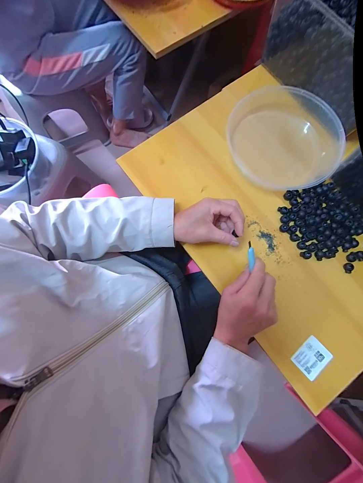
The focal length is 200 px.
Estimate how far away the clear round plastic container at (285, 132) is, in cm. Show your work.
Edges: (226, 136), (345, 136)
Physical size ~ 24.4 cm
Apparent size = 345 - 226 = 119 px
Depth = focal length * physical size / apparent size = 200 * 24.4 / 119 = 41.0 cm
